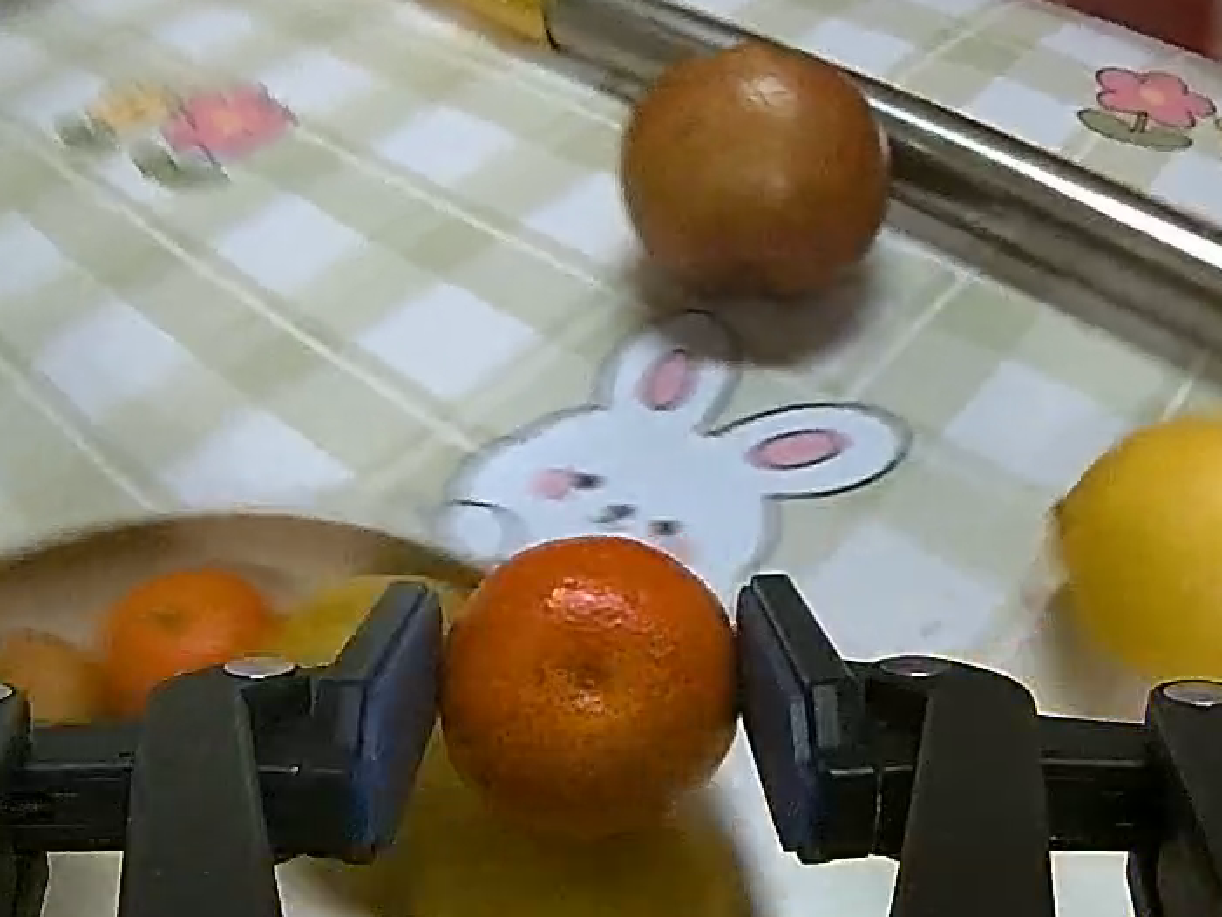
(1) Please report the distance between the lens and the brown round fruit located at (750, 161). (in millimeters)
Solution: 297 mm
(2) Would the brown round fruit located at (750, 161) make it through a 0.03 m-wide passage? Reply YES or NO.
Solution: NO
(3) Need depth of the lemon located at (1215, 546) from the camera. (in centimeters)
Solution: 20.7 cm
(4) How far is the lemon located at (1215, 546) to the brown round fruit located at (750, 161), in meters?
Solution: 0.138 m
